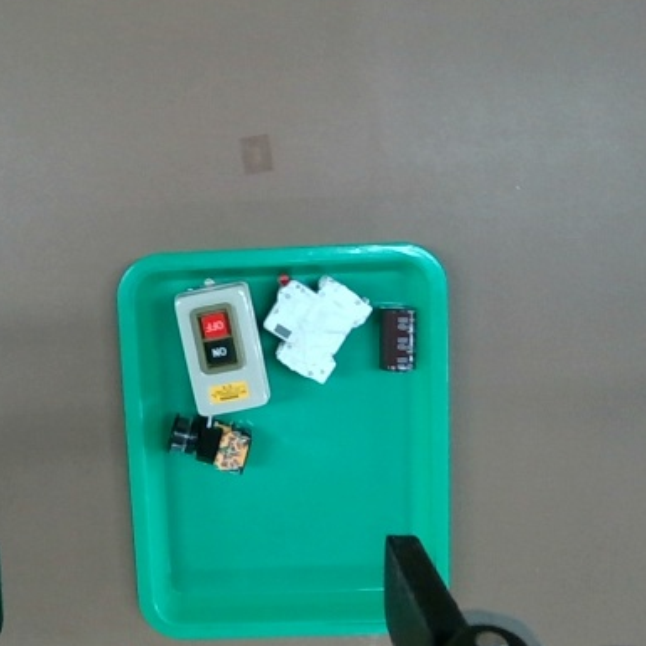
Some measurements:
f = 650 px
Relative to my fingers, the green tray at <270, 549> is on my right.
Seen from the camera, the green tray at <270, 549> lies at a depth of 0.574 meters.
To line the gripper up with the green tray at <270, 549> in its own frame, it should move 0.040 meters to the right and 0.190 meters down.
